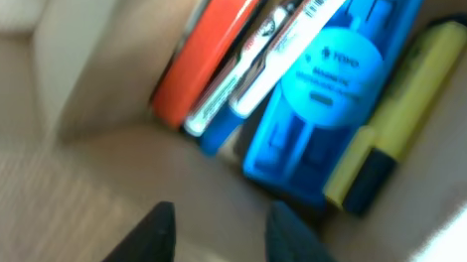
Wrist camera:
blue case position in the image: <334, 83>
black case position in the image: black case not visible
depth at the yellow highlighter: 15.8 centimetres
